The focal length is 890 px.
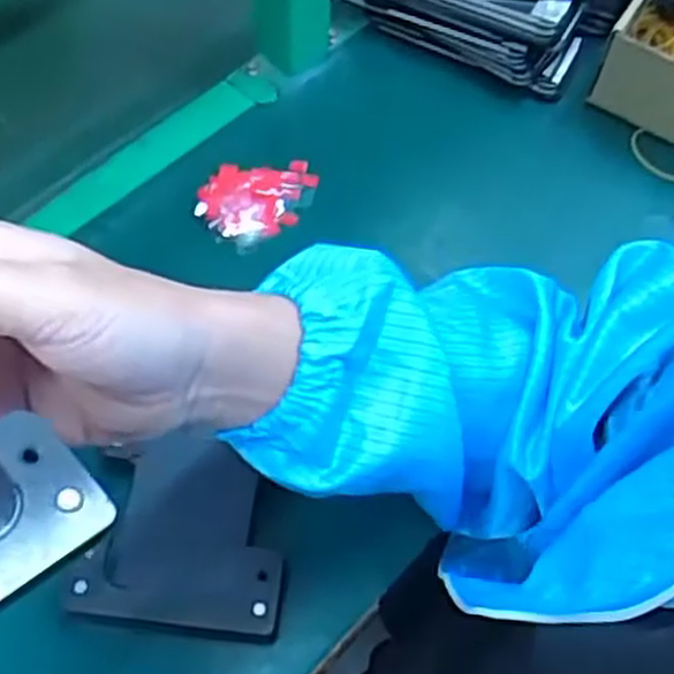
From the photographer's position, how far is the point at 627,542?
12.03 inches

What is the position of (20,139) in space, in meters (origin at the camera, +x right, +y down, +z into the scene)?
(-0.233, -0.145, 0.651)

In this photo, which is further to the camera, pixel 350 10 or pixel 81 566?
pixel 350 10

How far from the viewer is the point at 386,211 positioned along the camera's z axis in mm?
644

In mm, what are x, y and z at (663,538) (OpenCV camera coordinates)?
(106, 65, 291)

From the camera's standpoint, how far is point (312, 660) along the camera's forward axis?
480 mm

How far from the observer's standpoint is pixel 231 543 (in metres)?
0.484

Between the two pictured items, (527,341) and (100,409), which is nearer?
(100,409)

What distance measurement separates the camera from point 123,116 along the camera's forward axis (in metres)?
0.692

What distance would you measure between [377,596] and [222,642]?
3.42 inches

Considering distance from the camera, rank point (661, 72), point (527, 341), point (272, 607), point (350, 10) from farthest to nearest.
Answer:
point (350, 10) → point (661, 72) → point (272, 607) → point (527, 341)

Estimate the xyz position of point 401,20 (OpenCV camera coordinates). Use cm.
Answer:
(5.0, -24.7, 68.7)

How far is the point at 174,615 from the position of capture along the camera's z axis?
46.5 cm

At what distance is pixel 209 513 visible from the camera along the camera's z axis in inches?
19.39

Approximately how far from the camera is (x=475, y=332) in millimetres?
410

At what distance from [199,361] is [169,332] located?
2.0 cm

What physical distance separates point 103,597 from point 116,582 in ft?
0.033

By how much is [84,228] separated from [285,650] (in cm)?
30.1

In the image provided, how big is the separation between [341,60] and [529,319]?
0.339 m

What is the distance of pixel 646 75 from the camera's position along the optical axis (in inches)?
24.99

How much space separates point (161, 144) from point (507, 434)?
1.161 feet

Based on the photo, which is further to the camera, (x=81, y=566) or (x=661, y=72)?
(x=661, y=72)

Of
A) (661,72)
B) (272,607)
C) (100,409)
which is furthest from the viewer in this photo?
(661,72)
